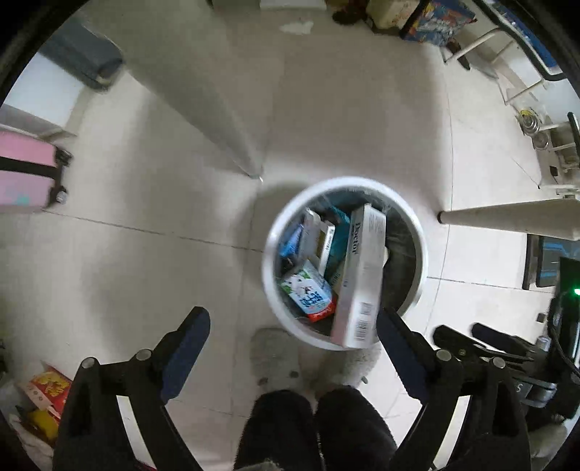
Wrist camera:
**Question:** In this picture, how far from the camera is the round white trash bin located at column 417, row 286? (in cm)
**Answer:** 30.2 cm

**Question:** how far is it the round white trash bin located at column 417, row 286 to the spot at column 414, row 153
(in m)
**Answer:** 0.449 m

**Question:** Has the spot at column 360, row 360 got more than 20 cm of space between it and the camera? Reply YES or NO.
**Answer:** YES

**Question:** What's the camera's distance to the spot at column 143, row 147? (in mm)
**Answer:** 497 mm

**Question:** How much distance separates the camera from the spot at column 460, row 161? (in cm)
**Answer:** 55.6 cm

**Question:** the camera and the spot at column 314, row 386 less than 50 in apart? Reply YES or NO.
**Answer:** YES

